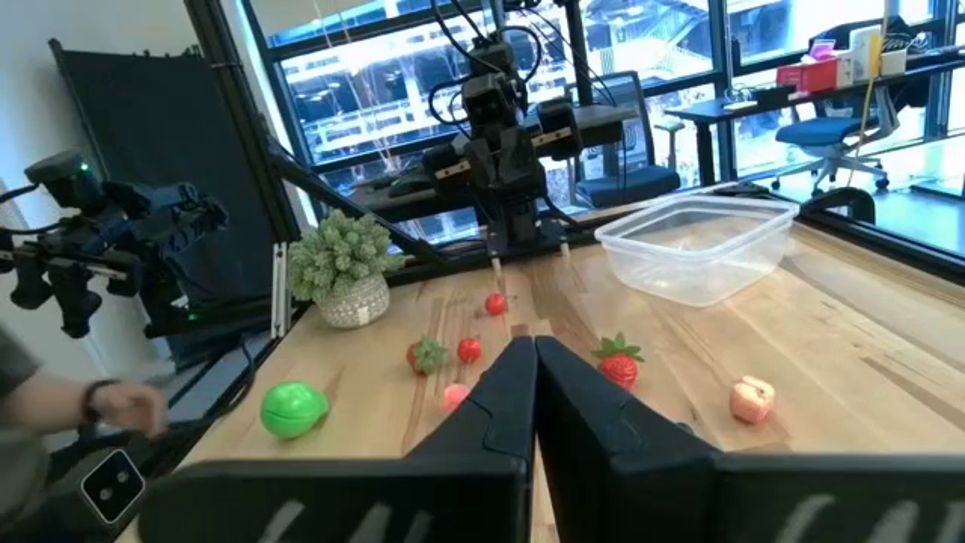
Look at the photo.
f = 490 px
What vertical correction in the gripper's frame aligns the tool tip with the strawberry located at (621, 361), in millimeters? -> 148 down
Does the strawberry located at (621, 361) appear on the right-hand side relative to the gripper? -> Yes.
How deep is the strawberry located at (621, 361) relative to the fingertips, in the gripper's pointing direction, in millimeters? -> 248
